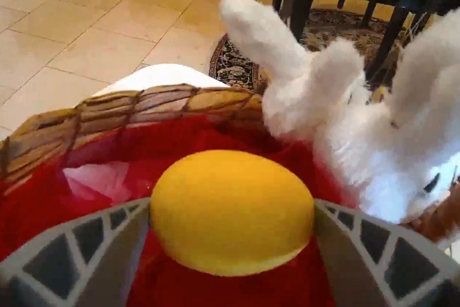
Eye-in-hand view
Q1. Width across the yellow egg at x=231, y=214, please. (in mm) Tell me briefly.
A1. About 51 mm.

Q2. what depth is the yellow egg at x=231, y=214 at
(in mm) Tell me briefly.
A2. I'd say 102 mm.

